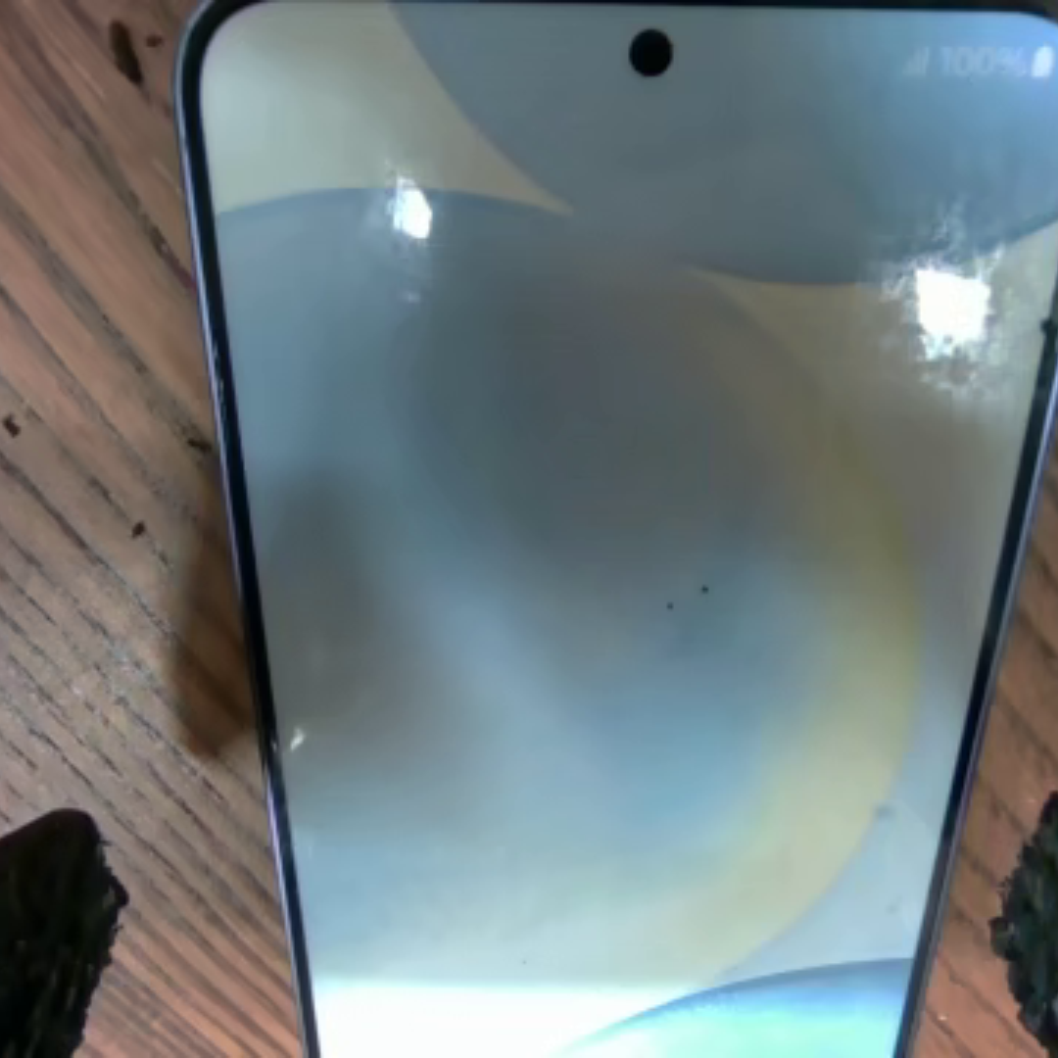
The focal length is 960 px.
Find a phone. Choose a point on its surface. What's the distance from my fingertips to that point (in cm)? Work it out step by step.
Where the fingertips would meet: pixel (566, 867), depth ≈ 9.5 cm
Phone: pixel (633, 504), depth ≈ 8.8 cm
Ahead = object depth − fingertip depth = 8.8 − 9.5 = -0.7 cm
Right of the fingertips ≈ 0.6 cm
Down from the fingertips ≈ -3.6 cm
Distance = √(ahead² + right² + down²) = √((-0.7)² + 0.6² + (-3.6)²) = 3.7 cm
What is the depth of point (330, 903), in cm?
10.8
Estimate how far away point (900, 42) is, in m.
0.072
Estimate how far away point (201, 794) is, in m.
0.112
